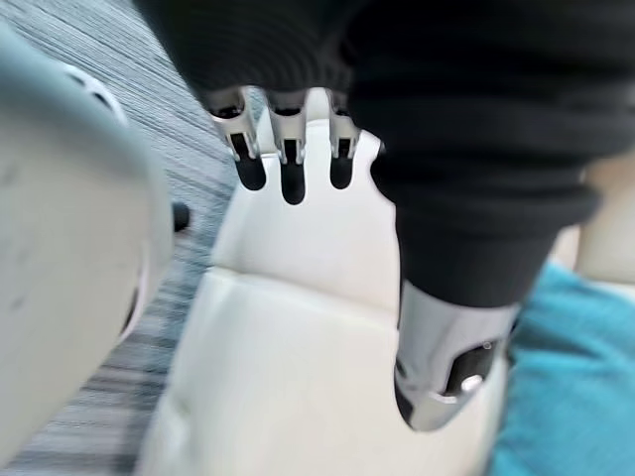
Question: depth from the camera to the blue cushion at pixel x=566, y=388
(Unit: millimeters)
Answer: 320 millimeters

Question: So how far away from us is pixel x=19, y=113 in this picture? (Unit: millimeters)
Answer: 147 millimeters

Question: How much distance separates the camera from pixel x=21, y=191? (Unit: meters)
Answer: 0.151 meters

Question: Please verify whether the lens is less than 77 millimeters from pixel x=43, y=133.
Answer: No

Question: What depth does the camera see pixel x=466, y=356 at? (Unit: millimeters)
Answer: 73 millimeters

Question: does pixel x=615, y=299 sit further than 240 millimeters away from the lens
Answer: Yes

